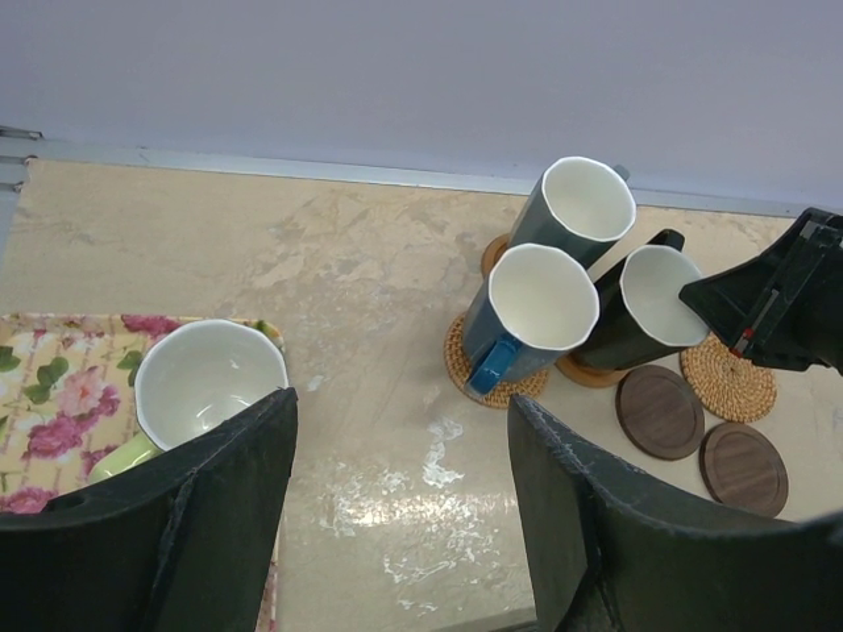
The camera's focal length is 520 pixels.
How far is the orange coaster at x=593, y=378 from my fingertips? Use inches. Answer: approximately 14.3 in
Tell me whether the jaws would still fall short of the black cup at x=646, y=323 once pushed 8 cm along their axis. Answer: yes
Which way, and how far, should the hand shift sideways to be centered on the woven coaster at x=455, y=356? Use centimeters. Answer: right by 3.2 cm
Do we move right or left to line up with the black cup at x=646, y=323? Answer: right
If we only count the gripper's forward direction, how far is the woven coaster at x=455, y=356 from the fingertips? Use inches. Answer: approximately 7.8 in
